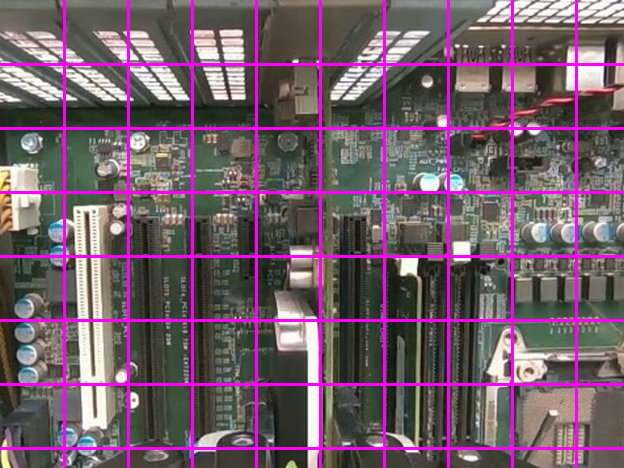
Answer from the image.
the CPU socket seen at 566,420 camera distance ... 226 millimetres
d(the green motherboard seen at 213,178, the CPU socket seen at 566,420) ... 181 millimetres
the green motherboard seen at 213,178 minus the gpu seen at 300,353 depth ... 70 millimetres
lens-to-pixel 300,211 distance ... 155 millimetres
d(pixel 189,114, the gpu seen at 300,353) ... 113 millimetres
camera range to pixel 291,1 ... 97 millimetres
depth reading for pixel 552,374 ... 224 millimetres
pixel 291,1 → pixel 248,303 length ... 135 millimetres
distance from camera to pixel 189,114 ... 201 millimetres
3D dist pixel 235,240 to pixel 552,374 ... 145 millimetres
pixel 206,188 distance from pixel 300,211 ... 64 millimetres
